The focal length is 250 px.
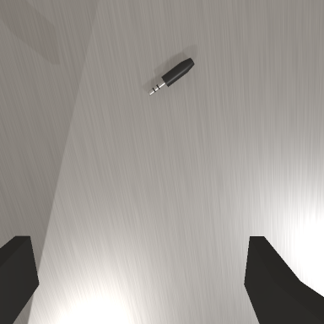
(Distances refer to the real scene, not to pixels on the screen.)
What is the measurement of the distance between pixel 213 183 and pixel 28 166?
0.481ft

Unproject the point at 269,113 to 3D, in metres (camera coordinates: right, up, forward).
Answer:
(0.082, 0.037, 0.191)

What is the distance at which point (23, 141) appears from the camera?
0.647 feet

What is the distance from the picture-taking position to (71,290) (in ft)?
0.75

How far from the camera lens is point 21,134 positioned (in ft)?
0.64

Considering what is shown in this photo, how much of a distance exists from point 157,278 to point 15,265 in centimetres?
16.8

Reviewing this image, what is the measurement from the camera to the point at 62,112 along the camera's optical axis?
0.19 metres

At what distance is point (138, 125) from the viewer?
194mm

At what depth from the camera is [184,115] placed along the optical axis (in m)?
0.19

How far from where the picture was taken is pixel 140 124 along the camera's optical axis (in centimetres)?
19.4

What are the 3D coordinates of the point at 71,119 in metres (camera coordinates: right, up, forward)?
(-0.067, 0.032, 0.193)

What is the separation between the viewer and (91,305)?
0.23m
